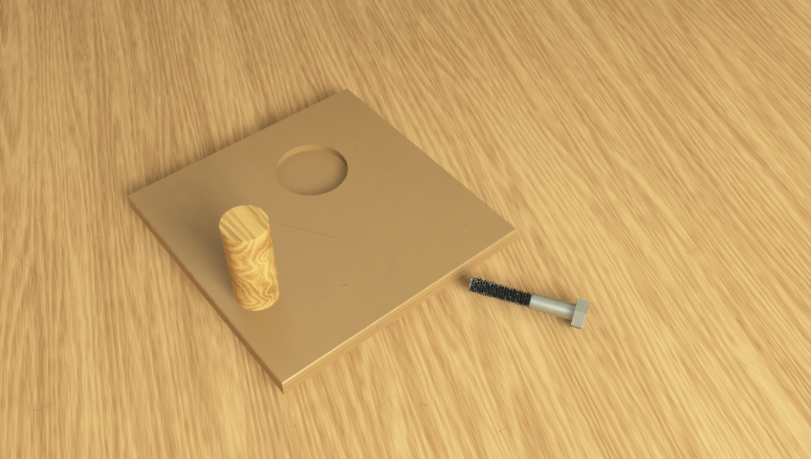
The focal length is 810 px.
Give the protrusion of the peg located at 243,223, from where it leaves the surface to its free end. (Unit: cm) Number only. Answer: 4.8
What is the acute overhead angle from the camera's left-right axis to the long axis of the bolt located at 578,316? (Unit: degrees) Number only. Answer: 19
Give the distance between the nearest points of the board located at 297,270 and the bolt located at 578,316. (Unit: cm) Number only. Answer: 0.7
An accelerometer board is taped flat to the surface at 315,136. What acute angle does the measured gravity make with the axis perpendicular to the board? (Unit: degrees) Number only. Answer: 0
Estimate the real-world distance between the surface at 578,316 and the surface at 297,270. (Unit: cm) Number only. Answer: 13.1
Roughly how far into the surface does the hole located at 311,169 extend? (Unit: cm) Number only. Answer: 0.4
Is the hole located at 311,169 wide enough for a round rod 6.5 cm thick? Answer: Nope
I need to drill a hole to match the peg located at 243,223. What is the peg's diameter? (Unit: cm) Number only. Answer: 2.0
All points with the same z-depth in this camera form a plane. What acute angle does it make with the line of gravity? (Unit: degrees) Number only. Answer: 49
